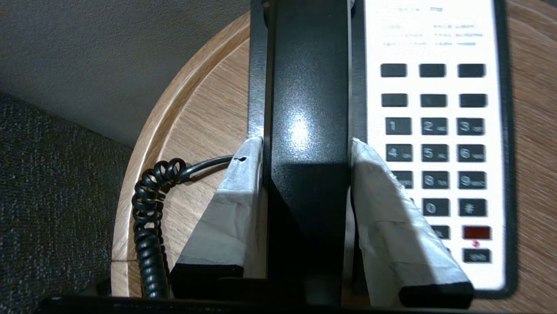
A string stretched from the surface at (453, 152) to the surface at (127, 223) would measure 8.4 in.
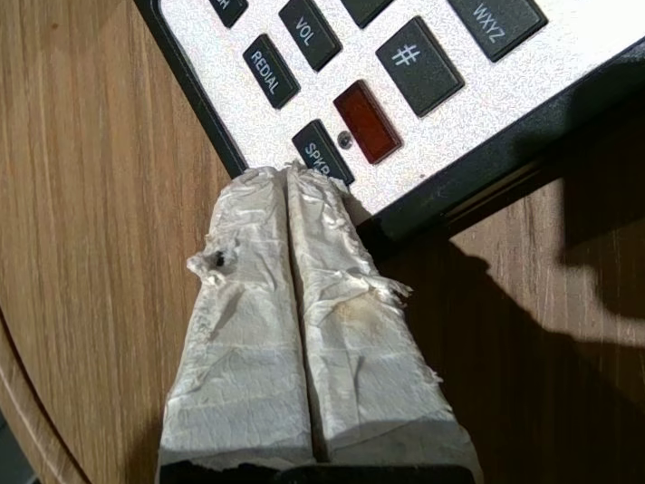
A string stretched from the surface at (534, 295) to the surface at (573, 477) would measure 1.7 in.
